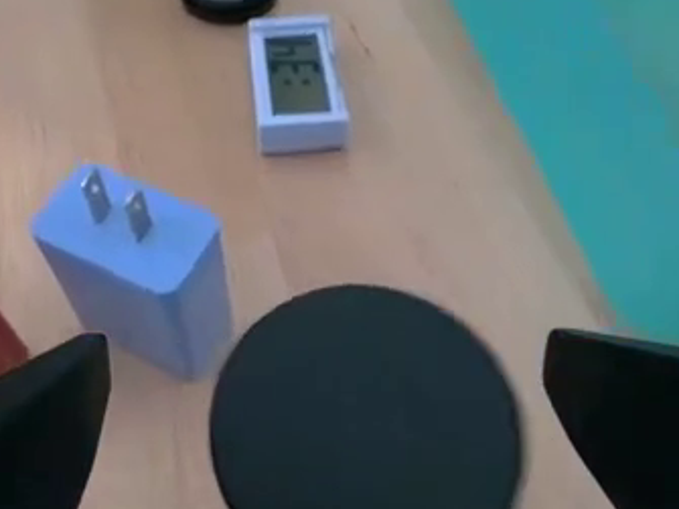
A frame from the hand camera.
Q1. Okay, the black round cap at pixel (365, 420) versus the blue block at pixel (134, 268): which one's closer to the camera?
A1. The black round cap is the nearer one.

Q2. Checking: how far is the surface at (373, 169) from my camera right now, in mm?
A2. 255mm, roughly.

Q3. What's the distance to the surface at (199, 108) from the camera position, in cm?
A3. Depth: 26.7cm.

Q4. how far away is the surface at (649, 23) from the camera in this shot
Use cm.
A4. Somewhere near 31.2cm.

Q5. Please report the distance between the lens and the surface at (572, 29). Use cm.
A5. Estimated at 22.0cm.

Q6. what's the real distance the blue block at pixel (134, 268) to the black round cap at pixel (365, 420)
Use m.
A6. My estimate is 0.089m.

